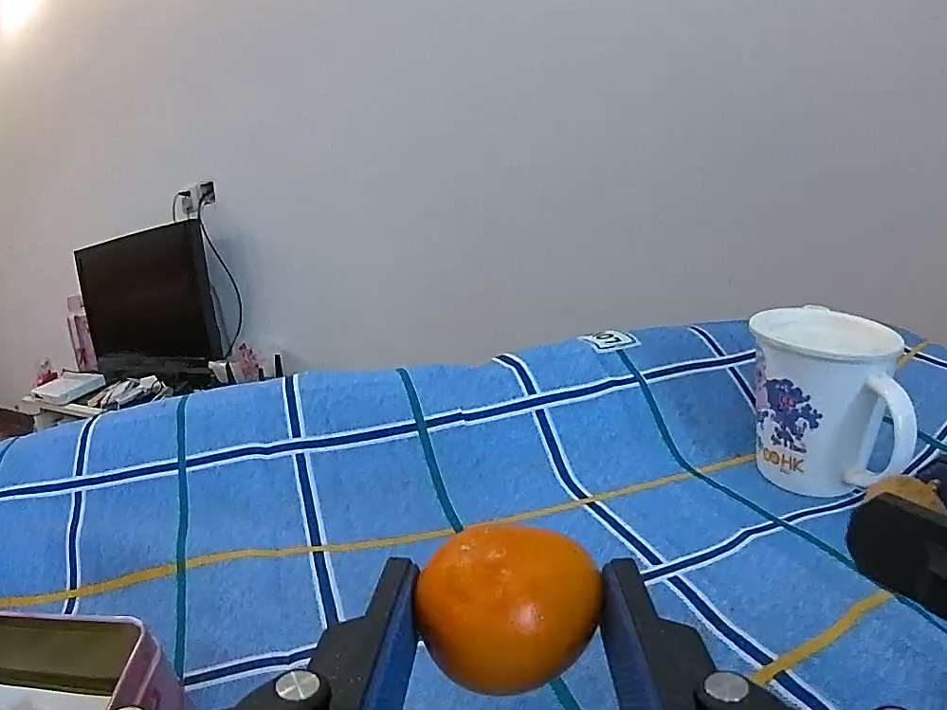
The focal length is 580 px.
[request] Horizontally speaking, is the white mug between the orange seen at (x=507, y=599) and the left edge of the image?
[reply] no
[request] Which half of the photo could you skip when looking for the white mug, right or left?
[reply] left
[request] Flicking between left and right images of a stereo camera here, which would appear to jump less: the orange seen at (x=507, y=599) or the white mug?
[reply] the white mug
